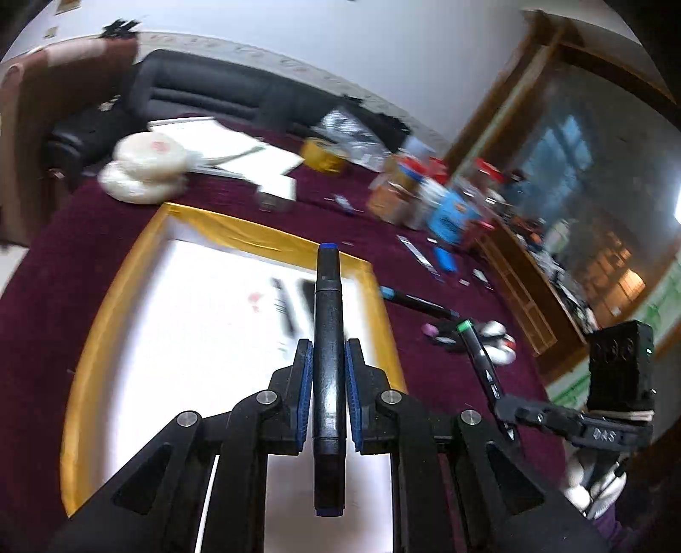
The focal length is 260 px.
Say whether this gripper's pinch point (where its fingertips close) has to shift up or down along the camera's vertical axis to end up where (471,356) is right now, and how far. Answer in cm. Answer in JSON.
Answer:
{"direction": "down", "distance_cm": 2.5}

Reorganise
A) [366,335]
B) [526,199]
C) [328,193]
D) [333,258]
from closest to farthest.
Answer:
[333,258] → [366,335] → [328,193] → [526,199]

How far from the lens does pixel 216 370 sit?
7.00 inches

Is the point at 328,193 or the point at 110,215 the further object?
the point at 328,193

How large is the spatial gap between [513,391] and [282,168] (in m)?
0.590

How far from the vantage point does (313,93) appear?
3.872 ft

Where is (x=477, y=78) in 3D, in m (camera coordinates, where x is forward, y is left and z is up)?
(1.211, -1.063, 1.433)

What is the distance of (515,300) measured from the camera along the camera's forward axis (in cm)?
96.2

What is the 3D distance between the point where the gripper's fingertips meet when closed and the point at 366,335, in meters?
0.131

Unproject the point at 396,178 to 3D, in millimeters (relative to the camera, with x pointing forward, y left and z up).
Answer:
(450, -128, 189)

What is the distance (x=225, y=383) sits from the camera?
175 mm

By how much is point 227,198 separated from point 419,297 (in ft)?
0.989

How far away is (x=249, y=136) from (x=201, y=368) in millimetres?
512

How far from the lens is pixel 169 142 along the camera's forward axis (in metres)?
0.273

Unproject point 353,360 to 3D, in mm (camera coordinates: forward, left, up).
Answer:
(102, -10, -32)

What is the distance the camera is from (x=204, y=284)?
0.731 ft

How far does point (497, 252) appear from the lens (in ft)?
3.549

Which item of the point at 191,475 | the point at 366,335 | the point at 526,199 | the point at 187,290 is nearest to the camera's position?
the point at 191,475

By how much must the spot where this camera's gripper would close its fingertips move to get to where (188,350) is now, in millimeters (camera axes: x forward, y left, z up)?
(46, 106, -19)

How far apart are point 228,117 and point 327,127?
524 millimetres

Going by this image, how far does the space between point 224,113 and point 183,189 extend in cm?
112.6

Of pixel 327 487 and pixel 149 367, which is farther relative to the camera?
pixel 149 367

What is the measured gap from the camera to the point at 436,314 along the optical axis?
1.207ft

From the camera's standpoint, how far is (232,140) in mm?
444

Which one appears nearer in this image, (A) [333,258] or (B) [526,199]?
(A) [333,258]

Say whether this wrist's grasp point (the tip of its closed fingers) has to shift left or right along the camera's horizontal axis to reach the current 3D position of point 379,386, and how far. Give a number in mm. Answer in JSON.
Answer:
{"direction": "right", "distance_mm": 19}

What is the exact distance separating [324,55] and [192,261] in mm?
1600
